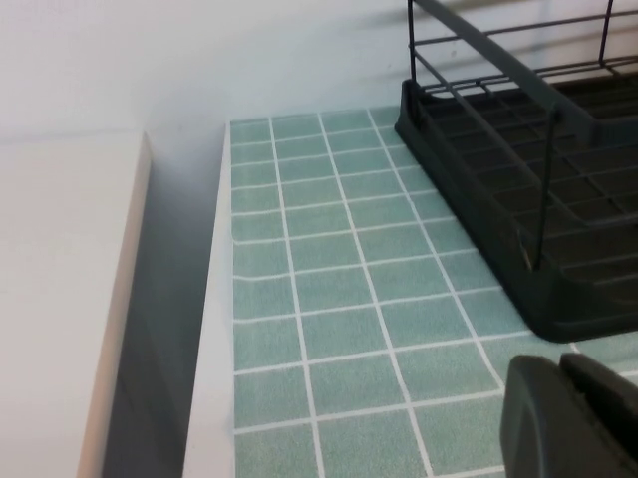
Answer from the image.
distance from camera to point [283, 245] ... 0.439 m
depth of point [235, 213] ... 0.483 m
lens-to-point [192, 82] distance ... 0.617 m
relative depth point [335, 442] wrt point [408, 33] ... -0.317 m
